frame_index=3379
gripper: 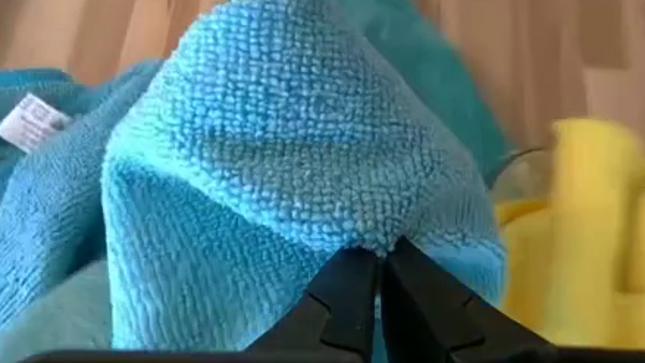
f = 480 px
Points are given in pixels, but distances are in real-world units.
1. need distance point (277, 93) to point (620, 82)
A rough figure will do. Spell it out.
Twelve inches.
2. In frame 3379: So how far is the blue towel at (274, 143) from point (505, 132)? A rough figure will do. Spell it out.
Nine inches.
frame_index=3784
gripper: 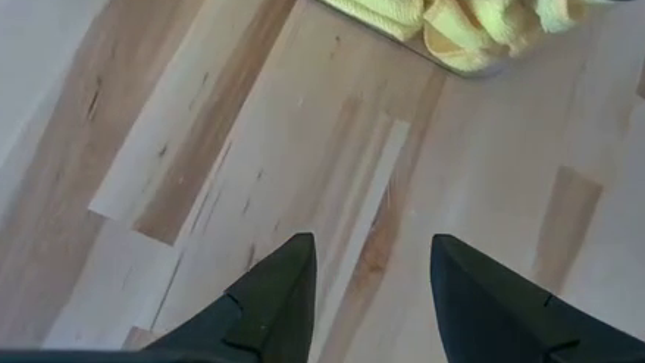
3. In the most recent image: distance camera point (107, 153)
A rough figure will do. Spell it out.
Nine inches.
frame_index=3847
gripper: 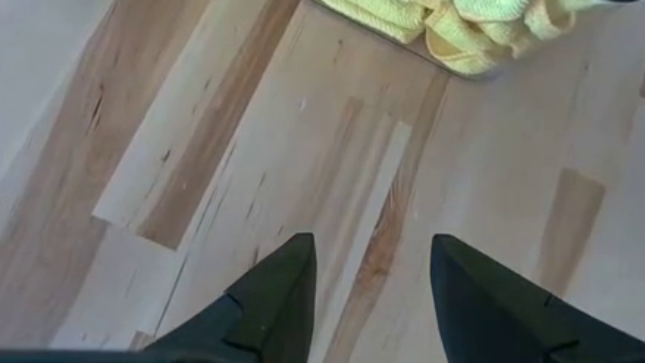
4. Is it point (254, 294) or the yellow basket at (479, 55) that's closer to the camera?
Point (254, 294).
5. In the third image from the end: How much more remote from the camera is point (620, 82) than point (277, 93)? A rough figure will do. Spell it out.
Eight inches.
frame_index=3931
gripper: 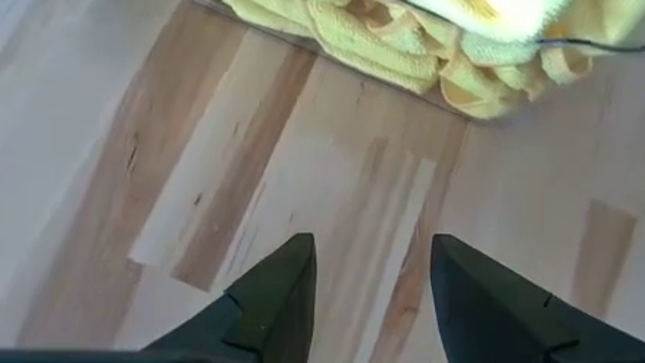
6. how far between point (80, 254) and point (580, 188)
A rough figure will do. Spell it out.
Eleven inches.
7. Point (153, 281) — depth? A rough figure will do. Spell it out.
Nine inches.
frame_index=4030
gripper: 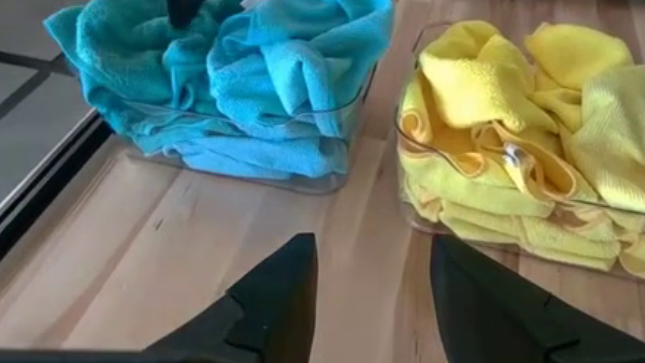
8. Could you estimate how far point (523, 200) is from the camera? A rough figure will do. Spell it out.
Thirteen inches.
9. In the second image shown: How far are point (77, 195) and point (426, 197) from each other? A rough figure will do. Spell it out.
Seven inches.
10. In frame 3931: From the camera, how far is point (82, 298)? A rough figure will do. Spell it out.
Nine inches.
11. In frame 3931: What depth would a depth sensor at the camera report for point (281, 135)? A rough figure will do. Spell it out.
Eleven inches.
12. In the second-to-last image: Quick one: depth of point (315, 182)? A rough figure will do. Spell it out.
Ten inches.
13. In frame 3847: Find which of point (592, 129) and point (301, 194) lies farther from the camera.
Point (592, 129).
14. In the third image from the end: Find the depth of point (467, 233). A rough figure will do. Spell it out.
Ten inches.
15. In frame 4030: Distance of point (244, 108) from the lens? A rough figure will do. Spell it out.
Fourteen inches.
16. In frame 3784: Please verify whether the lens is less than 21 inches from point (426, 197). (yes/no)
Yes.
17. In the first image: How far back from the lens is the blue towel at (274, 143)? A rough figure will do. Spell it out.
Four inches.
